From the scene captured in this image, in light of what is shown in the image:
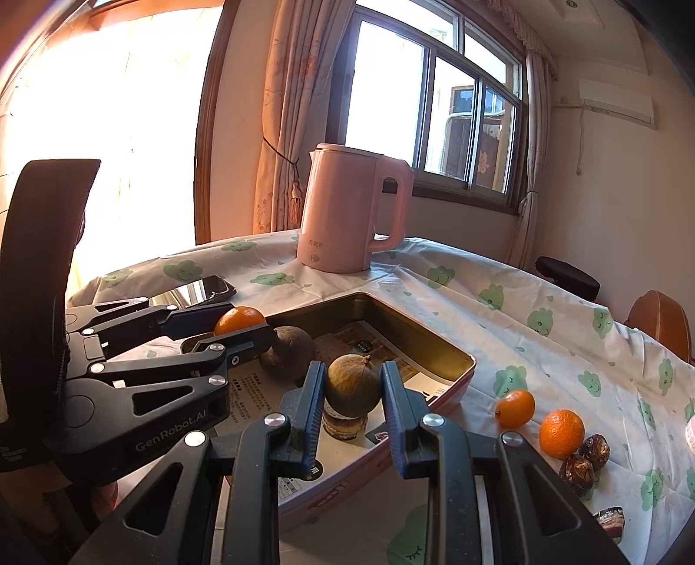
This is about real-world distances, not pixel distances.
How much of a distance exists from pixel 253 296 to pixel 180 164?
2.925 feet

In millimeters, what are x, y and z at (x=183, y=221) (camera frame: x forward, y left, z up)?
(919, 698, 327)

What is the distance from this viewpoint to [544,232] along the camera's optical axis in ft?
6.332

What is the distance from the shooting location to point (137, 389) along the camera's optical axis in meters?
0.071

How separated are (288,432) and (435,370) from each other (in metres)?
0.197

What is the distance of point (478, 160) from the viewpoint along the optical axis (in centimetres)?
160.6

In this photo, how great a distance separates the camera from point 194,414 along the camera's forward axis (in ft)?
0.259

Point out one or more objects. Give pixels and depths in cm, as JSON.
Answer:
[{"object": "small round cake", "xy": [343, 426], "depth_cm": 16.2}, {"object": "brown-green round fruit", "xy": [352, 391], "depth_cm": 10.4}, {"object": "darker brown fruit", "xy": [289, 354], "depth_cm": 20.1}]

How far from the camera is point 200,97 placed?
69.5cm

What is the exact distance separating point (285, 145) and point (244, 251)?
646mm

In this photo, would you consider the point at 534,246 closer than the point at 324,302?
No

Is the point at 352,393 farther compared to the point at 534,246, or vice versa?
the point at 534,246

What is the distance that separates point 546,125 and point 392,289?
2401mm

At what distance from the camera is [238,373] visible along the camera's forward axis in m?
0.218

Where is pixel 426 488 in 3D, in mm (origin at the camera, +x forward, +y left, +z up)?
(140, -51, -126)

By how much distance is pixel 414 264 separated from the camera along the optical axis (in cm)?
46.7

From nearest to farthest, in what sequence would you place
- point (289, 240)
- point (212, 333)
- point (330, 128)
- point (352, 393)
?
point (352, 393) → point (212, 333) → point (289, 240) → point (330, 128)

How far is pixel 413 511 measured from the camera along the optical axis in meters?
0.124
